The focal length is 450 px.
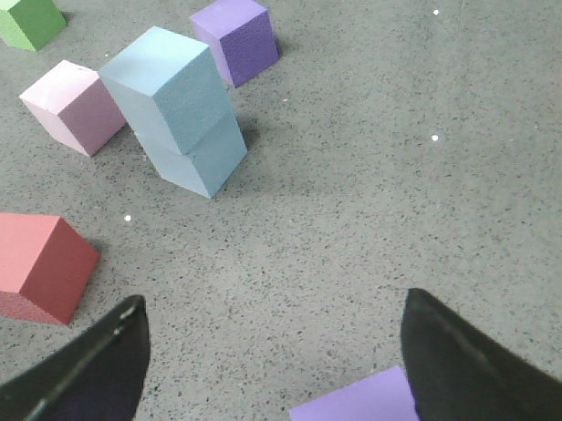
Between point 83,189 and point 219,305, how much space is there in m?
0.192

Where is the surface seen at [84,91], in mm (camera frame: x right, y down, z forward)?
(-182, -110, 414)

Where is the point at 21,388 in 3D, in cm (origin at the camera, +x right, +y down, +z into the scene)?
(-4.1, 2.8, 7.2)

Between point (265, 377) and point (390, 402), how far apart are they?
3.97 inches

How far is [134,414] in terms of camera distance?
0.099 metres

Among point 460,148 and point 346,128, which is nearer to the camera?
point 460,148

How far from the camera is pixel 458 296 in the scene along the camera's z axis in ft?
1.012

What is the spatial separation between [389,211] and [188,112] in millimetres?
171

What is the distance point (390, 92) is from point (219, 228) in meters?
0.209

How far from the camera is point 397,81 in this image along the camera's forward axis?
43.6 centimetres

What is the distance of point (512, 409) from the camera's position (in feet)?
0.223

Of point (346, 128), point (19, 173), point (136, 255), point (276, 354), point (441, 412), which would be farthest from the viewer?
point (19, 173)

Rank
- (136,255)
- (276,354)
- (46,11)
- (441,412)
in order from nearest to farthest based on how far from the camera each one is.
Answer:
(441,412)
(276,354)
(136,255)
(46,11)

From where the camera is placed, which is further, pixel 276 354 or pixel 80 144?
pixel 80 144

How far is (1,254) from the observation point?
31.8 cm

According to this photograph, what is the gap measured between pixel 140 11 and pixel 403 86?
1.220 feet

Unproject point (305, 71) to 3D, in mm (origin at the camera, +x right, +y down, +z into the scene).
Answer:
(25, -145, 468)

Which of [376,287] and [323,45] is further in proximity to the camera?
[323,45]

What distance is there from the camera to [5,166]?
46.4 centimetres

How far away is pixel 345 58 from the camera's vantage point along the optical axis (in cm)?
46.9

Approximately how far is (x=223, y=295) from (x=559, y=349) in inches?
8.75

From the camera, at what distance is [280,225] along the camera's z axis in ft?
1.196

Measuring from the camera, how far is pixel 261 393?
11.62 inches
